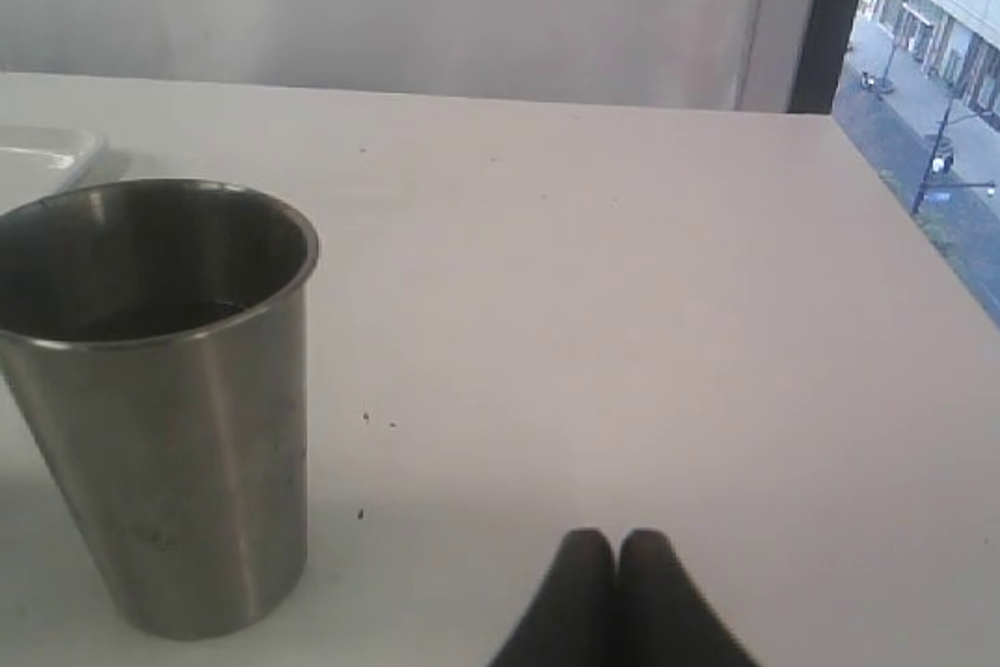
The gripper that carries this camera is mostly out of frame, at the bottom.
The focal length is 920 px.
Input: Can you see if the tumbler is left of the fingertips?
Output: yep
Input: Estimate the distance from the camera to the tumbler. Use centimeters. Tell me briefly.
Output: It's about 24 cm away.
